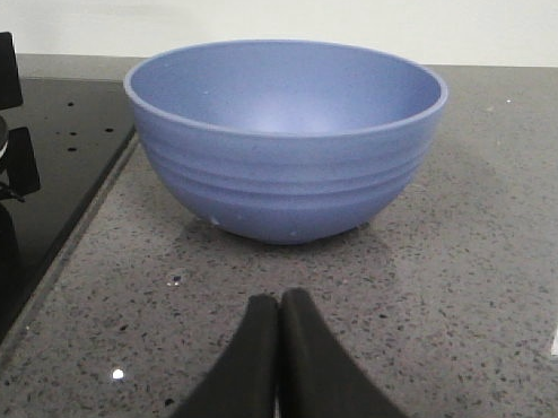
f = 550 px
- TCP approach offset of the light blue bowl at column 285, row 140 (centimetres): 9.1
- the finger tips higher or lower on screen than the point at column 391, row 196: lower
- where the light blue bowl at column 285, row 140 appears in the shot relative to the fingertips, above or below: above
